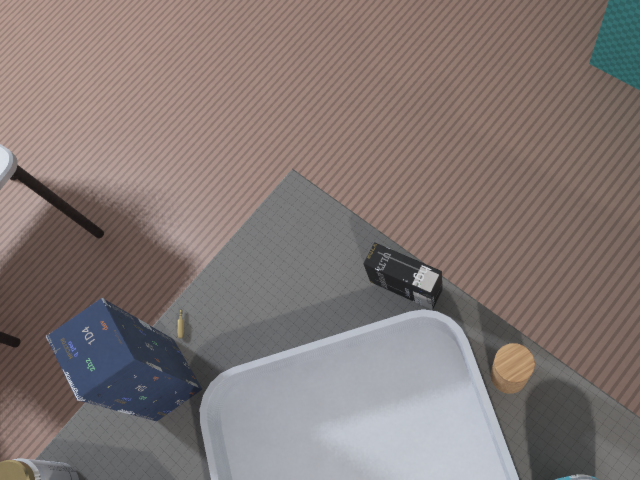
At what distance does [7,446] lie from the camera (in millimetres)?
1814

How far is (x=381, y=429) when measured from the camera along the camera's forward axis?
78.4 cm

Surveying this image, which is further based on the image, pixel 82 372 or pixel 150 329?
pixel 150 329

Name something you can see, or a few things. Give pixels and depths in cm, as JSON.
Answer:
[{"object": "box", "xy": [122, 362], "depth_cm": 66.4}]

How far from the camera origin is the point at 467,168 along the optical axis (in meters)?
1.857

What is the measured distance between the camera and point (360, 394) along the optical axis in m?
0.802

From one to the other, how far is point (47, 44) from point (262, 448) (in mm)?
1940

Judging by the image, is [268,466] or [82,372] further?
[268,466]

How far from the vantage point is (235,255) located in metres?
0.898

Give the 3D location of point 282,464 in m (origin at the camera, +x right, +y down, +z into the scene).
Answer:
(-0.043, 0.260, 0.790)

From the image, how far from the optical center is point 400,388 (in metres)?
0.796

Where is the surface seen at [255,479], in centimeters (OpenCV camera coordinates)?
(-7.5, 27.7, 78.9)

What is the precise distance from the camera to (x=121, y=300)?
6.250 ft

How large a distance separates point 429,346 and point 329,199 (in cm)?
23.5

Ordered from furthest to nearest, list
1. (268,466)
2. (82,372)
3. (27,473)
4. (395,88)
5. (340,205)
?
(395,88) → (340,205) → (268,466) → (27,473) → (82,372)

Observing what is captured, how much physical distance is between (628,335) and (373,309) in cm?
104.7

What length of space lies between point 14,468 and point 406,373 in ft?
1.461

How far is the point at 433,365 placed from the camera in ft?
2.620
